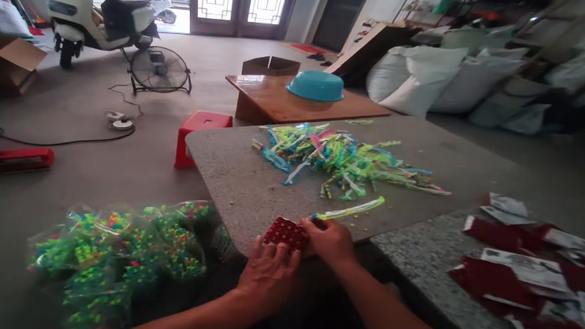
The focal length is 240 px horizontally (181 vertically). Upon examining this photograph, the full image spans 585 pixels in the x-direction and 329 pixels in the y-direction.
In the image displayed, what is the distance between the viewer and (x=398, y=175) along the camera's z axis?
0.855 m

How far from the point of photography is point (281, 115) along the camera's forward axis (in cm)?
106.3

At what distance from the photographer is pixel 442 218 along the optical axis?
772 millimetres

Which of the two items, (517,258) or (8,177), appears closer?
(517,258)

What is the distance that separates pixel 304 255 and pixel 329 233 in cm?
12.3

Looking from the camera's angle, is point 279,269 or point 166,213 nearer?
point 279,269

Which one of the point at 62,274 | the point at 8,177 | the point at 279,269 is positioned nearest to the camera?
the point at 279,269

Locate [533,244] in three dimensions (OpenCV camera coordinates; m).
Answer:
(0.615, 0.283, 0.776)

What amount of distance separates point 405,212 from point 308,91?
970mm

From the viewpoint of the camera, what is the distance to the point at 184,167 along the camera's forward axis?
4.078 ft

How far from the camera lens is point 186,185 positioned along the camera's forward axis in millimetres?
1174

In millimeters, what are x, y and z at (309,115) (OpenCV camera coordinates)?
(67, -307, 1180)

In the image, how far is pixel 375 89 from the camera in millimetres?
3051

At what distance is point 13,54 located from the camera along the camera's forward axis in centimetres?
126.2

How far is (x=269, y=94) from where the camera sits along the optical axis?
4.040 feet

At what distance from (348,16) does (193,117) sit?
5.327 metres

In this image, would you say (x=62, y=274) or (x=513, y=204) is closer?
(x=62, y=274)

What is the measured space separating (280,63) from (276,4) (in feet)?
14.191

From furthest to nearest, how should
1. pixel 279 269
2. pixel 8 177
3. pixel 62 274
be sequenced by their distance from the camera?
pixel 8 177, pixel 62 274, pixel 279 269

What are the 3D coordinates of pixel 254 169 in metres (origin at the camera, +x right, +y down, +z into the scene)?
(-0.118, 0.019, 0.707)

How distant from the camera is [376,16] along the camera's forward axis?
6190mm

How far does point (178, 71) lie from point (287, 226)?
82.25 inches

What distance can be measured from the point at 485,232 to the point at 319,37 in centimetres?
635.7
